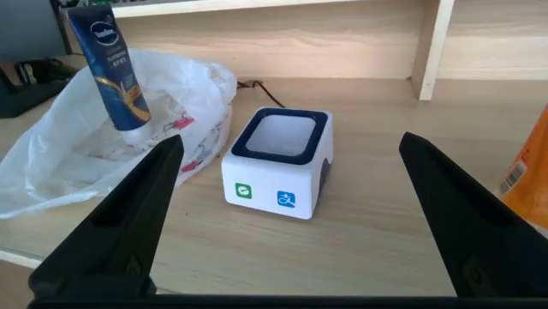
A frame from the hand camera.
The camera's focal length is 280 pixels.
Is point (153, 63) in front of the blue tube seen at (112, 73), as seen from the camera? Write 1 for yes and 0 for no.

0

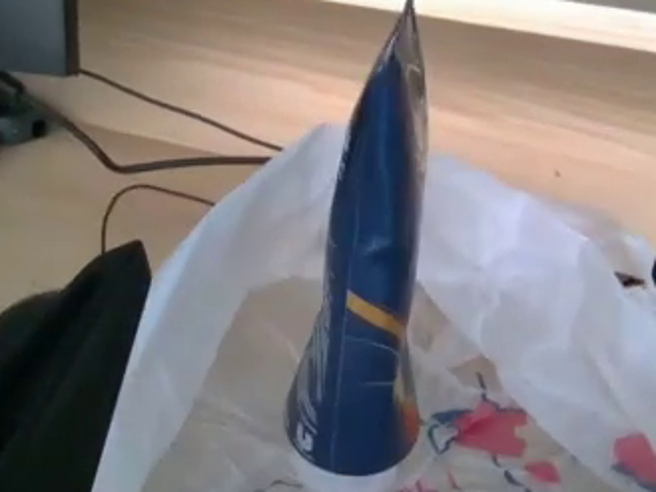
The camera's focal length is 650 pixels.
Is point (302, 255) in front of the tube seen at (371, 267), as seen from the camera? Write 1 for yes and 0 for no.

0

